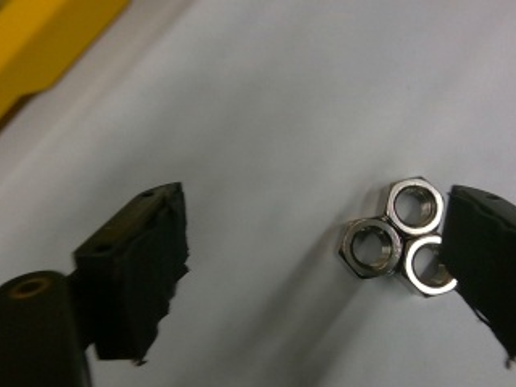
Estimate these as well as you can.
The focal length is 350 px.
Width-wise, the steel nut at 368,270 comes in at 2 cm.
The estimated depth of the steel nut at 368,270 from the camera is 12 cm.
